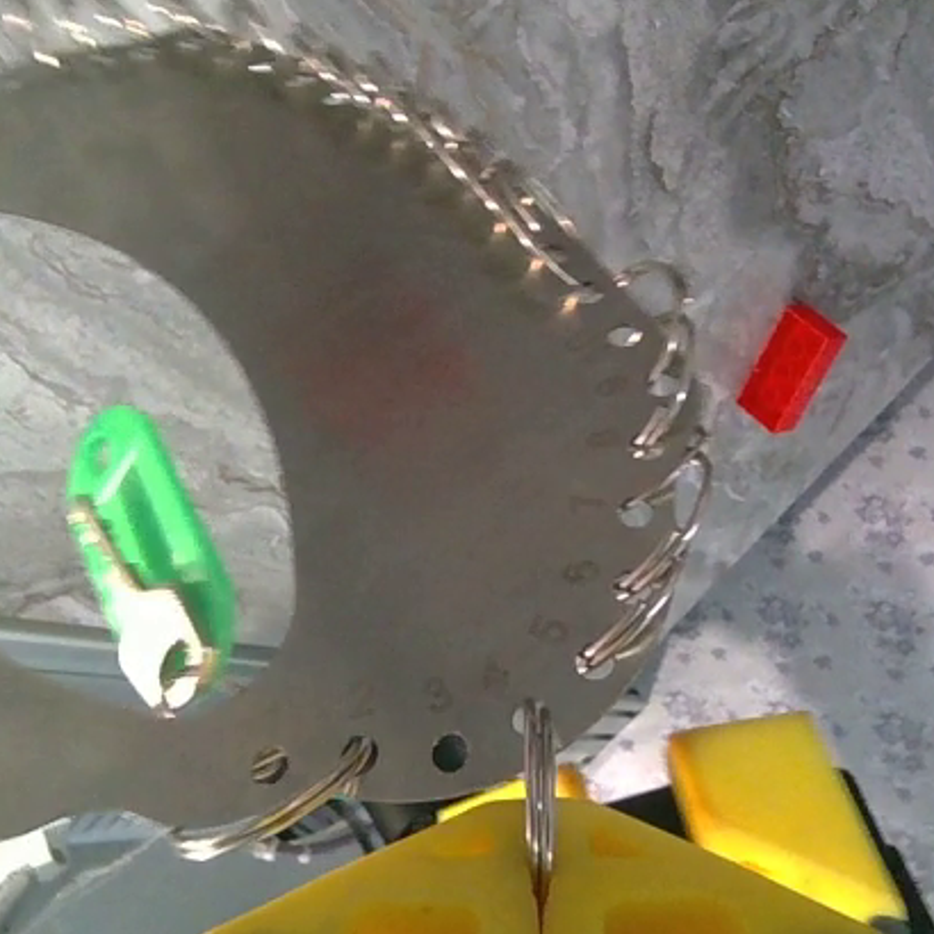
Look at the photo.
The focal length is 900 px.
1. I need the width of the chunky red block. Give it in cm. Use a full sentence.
The chunky red block has a width of 3.6 centimetres.
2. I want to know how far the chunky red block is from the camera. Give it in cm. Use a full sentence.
From the lens, the chunky red block is about 47.7 centimetres away.
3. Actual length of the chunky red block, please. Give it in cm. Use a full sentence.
The longest measurement of the chunky red block is around 6.6 centimetres.
